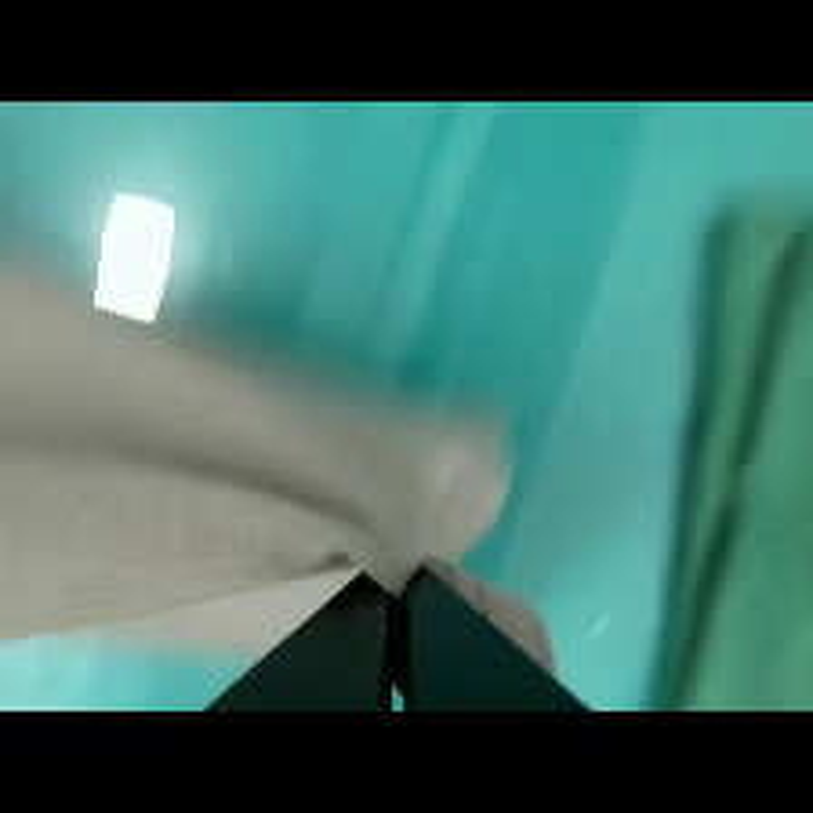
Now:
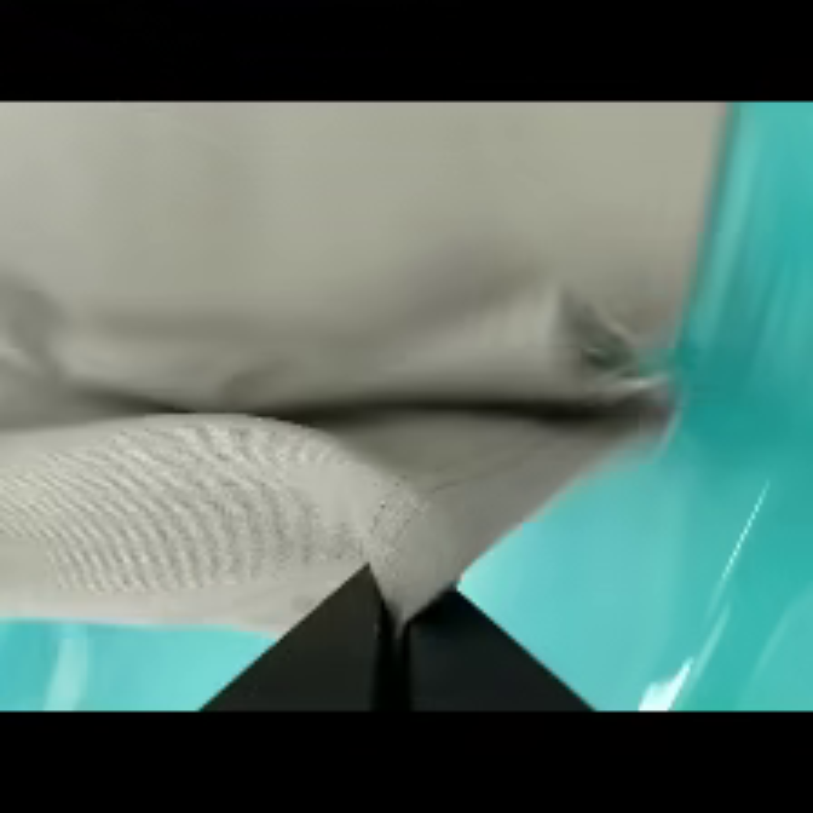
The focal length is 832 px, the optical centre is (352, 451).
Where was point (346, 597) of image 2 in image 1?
on the gripper
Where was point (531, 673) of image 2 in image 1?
on the gripper
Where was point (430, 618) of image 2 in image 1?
on the gripper
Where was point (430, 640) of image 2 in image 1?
on the gripper
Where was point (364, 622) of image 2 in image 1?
on the gripper
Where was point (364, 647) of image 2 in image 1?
on the gripper
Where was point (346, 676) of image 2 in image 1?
on the gripper
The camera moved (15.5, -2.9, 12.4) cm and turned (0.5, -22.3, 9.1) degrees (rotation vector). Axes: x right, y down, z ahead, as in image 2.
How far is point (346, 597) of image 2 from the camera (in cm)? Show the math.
Match in image 1: it moves with the camera, so can't triangulate
Depth ≈ 14.5 cm
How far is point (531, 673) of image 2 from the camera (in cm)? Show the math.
Match in image 1: it moves with the camera, so can't triangulate
Depth ≈ 11.3 cm
